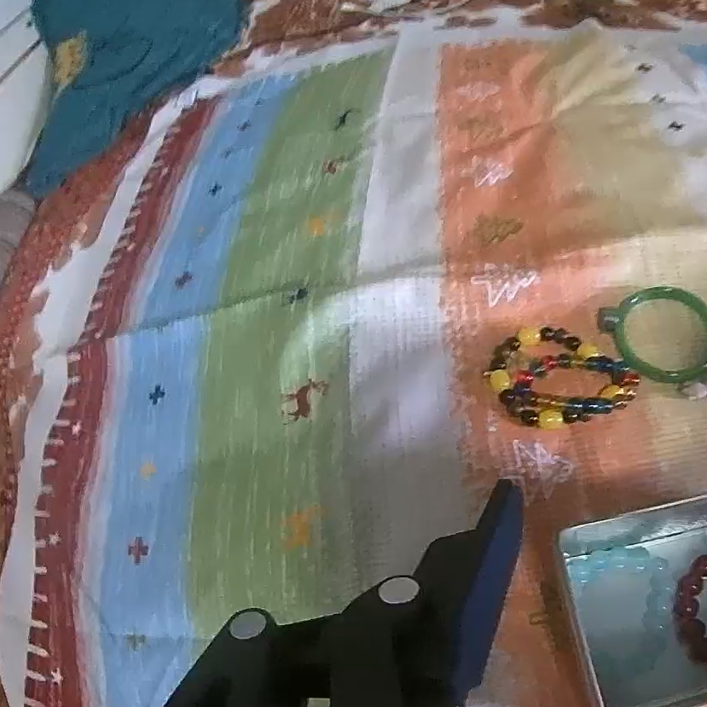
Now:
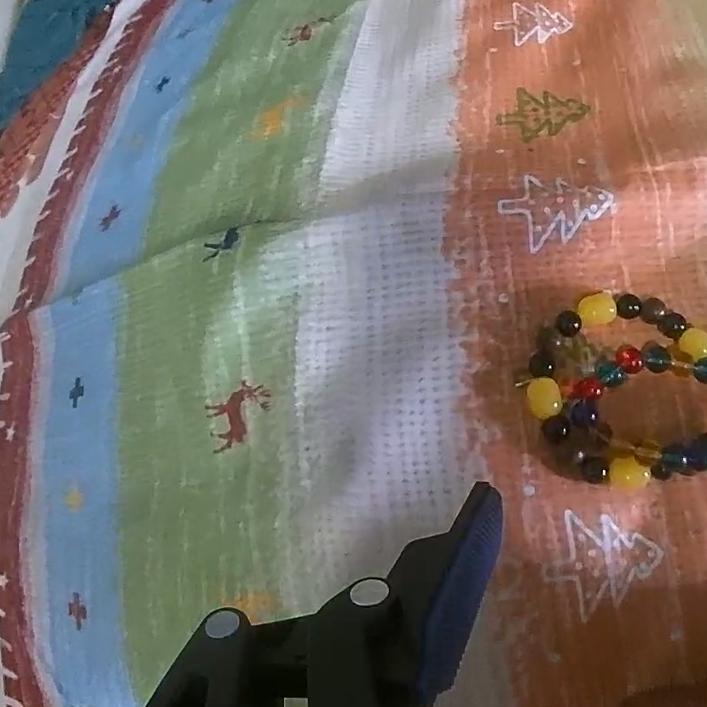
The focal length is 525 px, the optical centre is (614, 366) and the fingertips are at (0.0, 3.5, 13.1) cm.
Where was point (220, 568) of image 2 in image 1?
[282, 497]
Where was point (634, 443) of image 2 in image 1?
[551, 400]
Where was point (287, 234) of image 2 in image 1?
[343, 292]
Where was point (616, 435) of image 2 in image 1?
[541, 397]
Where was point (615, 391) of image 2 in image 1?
[541, 378]
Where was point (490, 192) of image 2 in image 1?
[466, 273]
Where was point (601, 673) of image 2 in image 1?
[539, 542]
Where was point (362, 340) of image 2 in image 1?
[391, 353]
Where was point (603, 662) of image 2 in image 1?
[540, 535]
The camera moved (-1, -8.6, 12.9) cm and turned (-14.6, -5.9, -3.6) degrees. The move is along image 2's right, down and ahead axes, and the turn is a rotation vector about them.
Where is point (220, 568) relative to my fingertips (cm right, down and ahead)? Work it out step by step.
Same point in image 1: (282, 497)
Lens distortion: too large to triangulate
Depth ≈ 15.1 cm
Right of the camera ≈ -15.4 cm
Down from the camera ≈ 7.9 cm
From the fingertips = (right, down, depth) - fingertips = (-15.4, 7.9, 15.1) - (0.0, 3.5, 13.1) = (-15.4, 4.4, 2.0) cm
Between the fingers? no
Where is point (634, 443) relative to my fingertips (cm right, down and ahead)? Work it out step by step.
Same point in image 1: (551, 400)
Lens distortion: small
Without the rotation = (551, 400) rotated by (14.6, 5.9, 3.6) degrees = (607, 263)
Shift in y = 263 - 443 = -180 px
Pixels from centre = 263 - 366 = -103 px
Depth = (focal length · move down - pixels from centre · move ahead) / shift = (525 · (-8.6) - (-103) · 12.9) / (-180) = (-4515 - (-1328.7)) / (-180) = -3186.3 / (-180) = 17.7 cm
Right of the camera = (x - centre x) · depth / focal length = (634 - 614) · 17.7 / 525 = 0.7 cm
Down from the camera = (y - centre y) · depth / focal length = (443 - 366) · 17.7 / 525 = 2.6 cm
From the fingertips = (right, down, depth) - fingertips = (0.7, 2.6, 17.7) - (0.0, 3.5, 13.1) = (0.7, -0.9, 4.6) cm
Between the fingers? no
